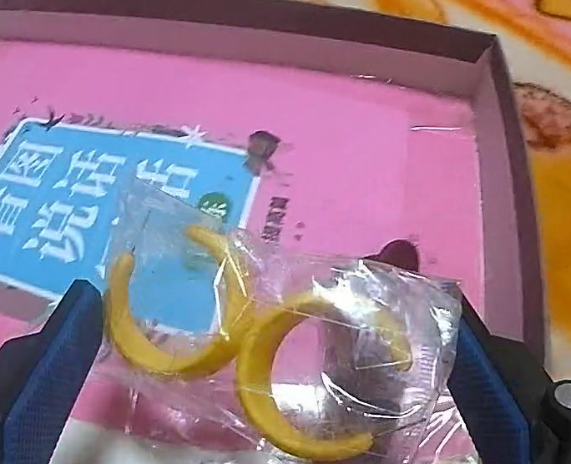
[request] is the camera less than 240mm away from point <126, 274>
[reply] yep
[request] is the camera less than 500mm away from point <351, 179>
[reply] yep
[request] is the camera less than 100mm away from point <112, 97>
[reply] nope
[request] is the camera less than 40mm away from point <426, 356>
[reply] nope
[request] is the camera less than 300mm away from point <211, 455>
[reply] yep
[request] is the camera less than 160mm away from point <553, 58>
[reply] nope
